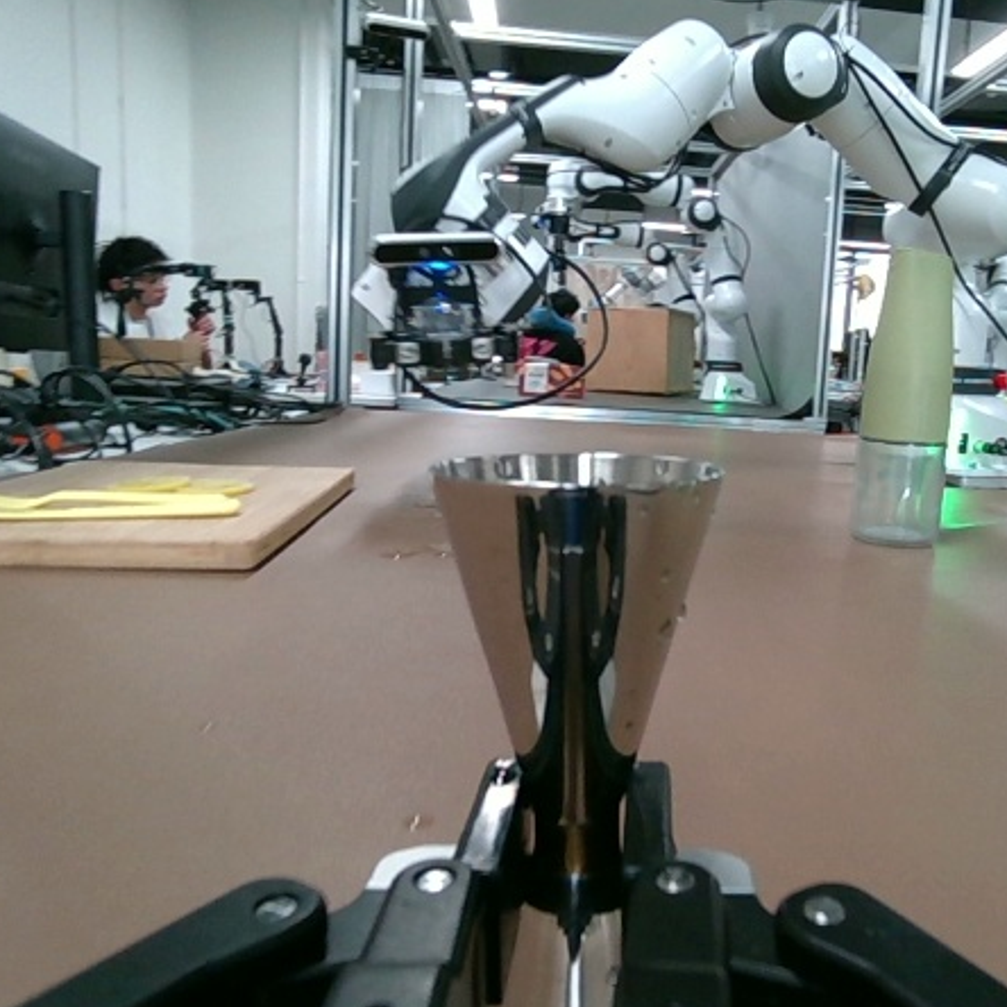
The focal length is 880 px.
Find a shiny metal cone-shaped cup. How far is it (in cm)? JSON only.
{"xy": [574, 545], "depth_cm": 12.3}
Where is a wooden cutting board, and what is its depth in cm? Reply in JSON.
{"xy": [289, 500], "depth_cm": 64.2}
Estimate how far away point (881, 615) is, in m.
0.501
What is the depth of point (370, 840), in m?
0.242
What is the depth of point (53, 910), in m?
0.204
